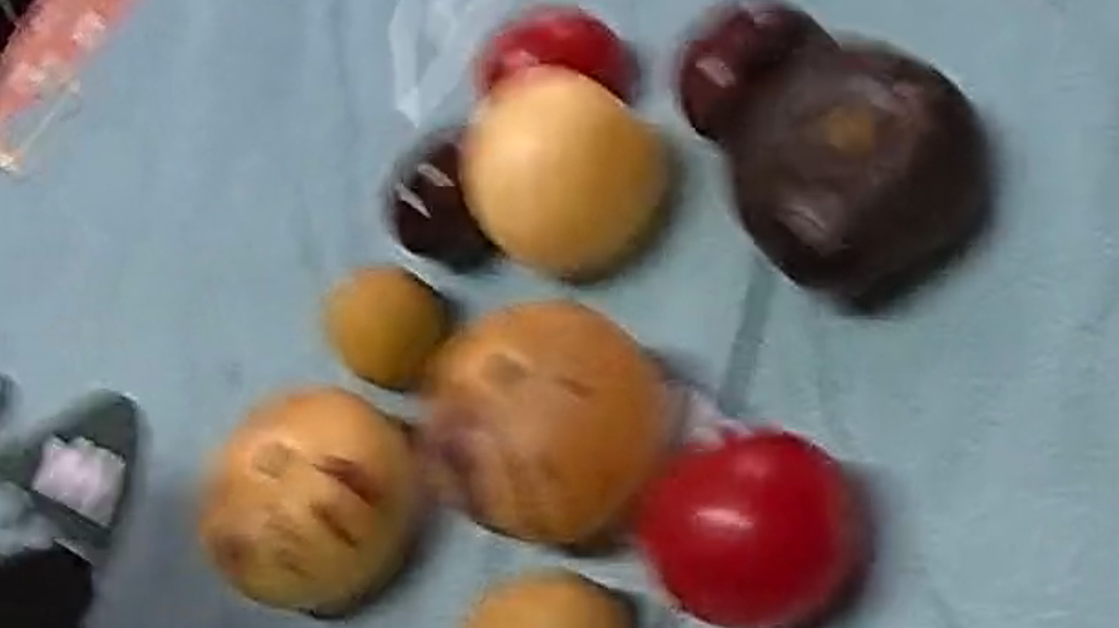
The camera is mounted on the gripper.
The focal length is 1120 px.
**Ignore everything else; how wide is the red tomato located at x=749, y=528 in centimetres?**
3.1 cm

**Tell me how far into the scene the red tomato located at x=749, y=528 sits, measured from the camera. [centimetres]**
15.5 cm

